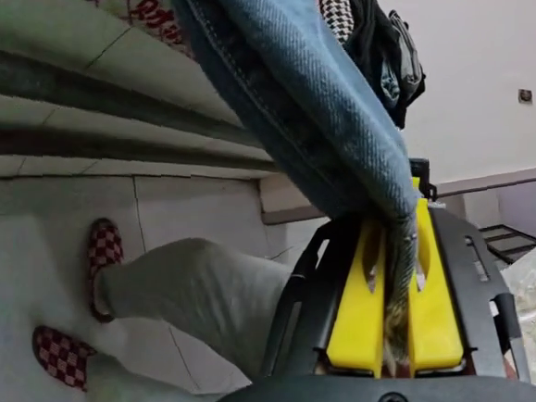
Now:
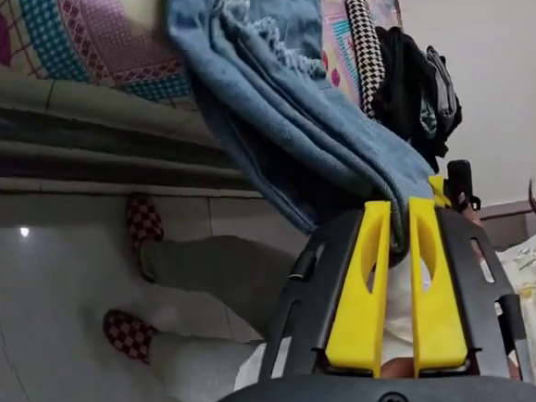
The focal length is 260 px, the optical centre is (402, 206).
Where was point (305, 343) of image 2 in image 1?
on the gripper
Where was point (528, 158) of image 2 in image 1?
[479, 136]
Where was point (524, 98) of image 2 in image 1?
[478, 76]
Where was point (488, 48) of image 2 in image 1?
[444, 24]
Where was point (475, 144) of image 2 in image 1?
[426, 119]
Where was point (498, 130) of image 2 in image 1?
[450, 106]
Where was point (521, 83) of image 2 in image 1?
[476, 61]
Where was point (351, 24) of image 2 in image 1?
out of view
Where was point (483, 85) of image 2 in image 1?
[437, 60]
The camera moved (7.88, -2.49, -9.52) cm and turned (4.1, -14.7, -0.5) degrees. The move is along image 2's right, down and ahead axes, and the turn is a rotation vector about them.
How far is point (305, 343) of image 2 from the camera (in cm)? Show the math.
In image 1: it moves with the camera, so can't triangulate
Depth by eye ≈ 6.4 cm
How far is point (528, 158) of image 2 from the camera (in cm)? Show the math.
In image 1: (479, 136)
Lens distortion: too large to triangulate
Depth by eye ≈ 144.6 cm
